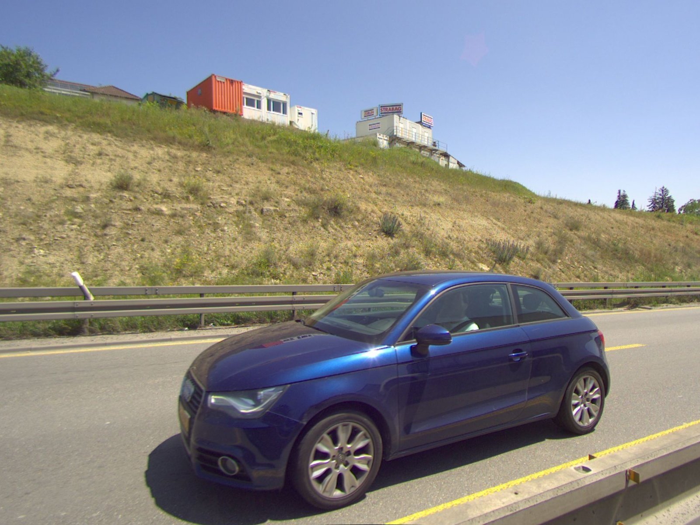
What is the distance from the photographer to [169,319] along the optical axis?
8906 mm

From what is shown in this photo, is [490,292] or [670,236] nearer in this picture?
[490,292]

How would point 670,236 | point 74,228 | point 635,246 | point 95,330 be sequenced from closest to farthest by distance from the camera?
point 95,330
point 74,228
point 635,246
point 670,236

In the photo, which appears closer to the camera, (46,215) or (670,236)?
(46,215)

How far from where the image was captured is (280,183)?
19.7 metres

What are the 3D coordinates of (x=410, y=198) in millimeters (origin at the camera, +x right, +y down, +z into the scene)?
(3226, -3263, 22724)

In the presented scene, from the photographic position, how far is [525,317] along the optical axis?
3902mm

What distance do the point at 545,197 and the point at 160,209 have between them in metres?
26.2

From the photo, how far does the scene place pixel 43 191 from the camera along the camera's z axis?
14.4m

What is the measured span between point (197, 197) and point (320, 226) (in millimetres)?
4692

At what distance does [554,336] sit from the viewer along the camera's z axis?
3585 millimetres

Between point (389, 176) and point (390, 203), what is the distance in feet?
11.7

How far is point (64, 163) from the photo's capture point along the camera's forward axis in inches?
639

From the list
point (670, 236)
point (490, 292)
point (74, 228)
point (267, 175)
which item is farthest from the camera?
point (670, 236)

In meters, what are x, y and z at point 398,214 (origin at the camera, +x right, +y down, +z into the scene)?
(2.37, -2.24, 20.77)

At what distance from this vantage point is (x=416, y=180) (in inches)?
996

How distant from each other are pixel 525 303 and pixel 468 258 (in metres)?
15.6

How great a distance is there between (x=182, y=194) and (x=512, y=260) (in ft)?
48.8

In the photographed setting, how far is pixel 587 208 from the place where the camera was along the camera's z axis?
103ft

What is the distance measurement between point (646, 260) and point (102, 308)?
28.5 m

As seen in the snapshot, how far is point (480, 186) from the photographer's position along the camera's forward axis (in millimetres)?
28101

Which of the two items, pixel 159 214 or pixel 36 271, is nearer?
pixel 36 271

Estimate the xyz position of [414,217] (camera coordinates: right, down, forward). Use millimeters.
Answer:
(3169, -2102, 20914)
